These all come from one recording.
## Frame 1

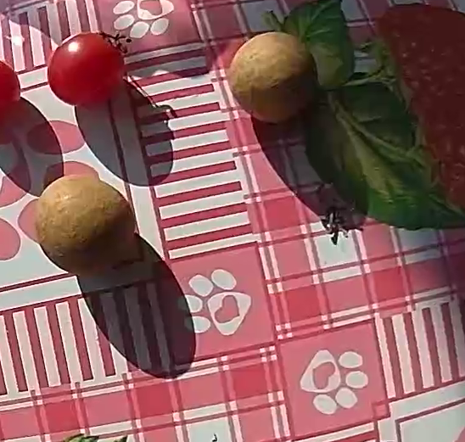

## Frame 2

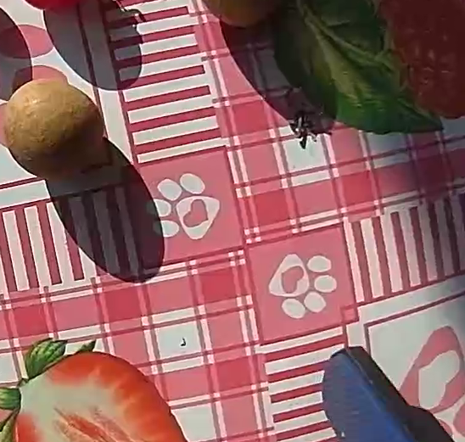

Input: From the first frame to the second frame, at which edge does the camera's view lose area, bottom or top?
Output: top
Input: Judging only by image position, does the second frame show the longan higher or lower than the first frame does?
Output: higher
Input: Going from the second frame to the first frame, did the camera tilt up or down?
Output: up
